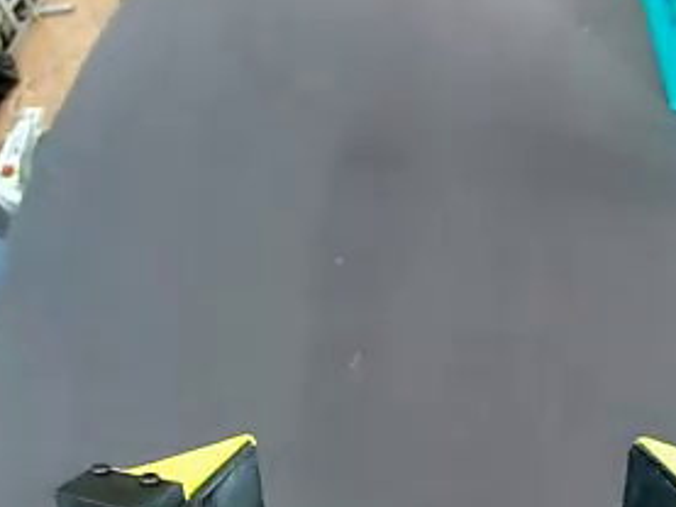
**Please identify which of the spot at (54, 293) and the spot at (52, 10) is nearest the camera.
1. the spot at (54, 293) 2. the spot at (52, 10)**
1.

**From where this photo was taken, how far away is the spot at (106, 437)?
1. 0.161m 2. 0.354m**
2.

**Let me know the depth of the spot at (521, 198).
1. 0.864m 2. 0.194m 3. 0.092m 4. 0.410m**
4.

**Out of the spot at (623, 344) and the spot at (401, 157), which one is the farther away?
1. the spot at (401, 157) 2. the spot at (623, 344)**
1.

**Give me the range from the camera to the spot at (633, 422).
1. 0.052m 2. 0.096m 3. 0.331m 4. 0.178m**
3.

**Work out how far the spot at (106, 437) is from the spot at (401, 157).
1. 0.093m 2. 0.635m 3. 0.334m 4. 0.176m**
3.

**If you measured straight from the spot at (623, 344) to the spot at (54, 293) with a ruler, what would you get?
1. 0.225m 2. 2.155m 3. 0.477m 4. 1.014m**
3.

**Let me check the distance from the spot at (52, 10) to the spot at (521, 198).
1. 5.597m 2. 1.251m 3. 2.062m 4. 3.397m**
3.

